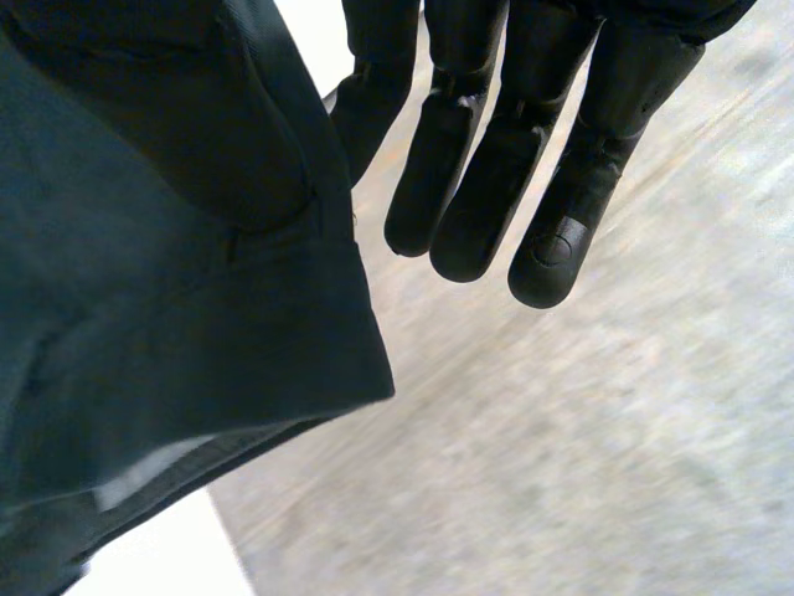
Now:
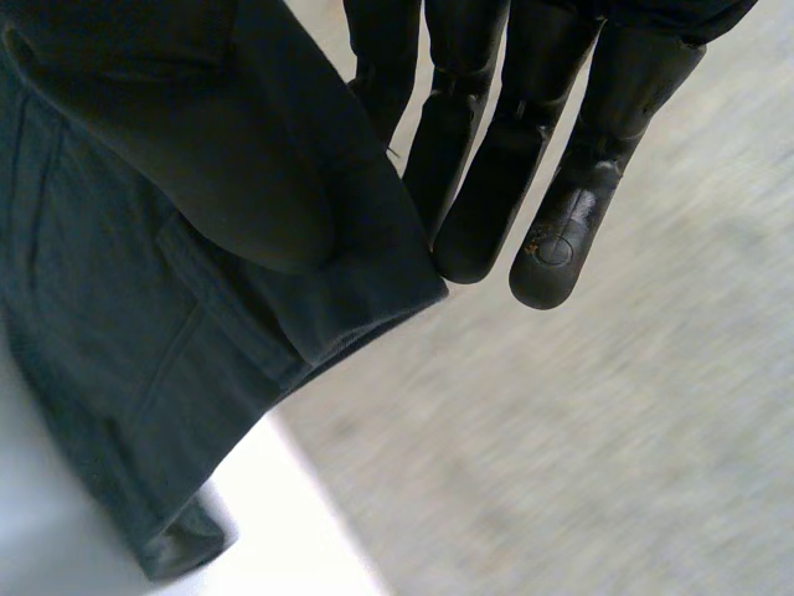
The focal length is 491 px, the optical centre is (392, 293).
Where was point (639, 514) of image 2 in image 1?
out of view
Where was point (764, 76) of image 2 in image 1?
[739, 294]
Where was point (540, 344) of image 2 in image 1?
[561, 553]
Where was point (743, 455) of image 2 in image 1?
out of view
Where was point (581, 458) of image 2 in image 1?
out of view
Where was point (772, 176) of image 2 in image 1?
[765, 386]
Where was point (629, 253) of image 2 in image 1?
[637, 462]
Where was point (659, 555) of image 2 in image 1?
out of view
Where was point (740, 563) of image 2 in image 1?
out of view
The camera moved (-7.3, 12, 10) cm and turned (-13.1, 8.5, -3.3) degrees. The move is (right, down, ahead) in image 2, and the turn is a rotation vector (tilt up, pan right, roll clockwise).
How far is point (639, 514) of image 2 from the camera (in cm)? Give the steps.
In image 1: out of view, so can't triangulate
Estimated depth ≈ 54.1 cm
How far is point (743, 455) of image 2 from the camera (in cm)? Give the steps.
In image 1: out of view, so can't triangulate
Estimated depth ≈ 52.4 cm
